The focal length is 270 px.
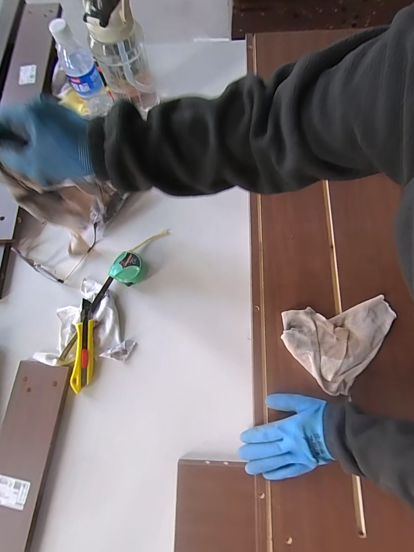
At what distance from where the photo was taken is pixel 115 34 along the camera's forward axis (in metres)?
0.48

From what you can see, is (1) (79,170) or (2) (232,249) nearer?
(1) (79,170)

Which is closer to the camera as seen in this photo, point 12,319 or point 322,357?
point 322,357

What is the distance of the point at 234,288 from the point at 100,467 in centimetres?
41.3

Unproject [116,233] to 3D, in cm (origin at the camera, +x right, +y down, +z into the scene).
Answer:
(-20.3, -9.5, 59.9)

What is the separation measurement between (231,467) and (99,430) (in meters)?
0.25

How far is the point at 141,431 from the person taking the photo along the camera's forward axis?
19.67 inches

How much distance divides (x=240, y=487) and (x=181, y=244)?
0.46 metres

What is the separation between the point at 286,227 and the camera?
0.56 metres

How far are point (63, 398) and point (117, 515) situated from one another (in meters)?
0.22

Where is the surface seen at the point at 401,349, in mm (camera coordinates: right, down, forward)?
(360, 136, 497)

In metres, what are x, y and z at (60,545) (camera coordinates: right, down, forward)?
(-0.252, 0.465, 0.461)

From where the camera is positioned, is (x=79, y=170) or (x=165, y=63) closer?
(x=79, y=170)

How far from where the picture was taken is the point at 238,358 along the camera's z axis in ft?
1.71

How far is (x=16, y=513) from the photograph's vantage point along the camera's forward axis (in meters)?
0.46

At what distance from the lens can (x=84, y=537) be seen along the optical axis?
1.521 ft

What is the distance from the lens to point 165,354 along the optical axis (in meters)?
0.53

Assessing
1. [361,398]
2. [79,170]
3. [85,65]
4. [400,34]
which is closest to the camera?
[400,34]

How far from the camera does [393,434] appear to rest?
347 millimetres

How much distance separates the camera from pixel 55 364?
0.51 meters

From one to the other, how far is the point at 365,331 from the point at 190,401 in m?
0.35

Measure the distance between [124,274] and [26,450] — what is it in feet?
1.18

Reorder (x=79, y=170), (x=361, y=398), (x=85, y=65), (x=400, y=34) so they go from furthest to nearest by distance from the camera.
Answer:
1. (x=85, y=65)
2. (x=361, y=398)
3. (x=79, y=170)
4. (x=400, y=34)
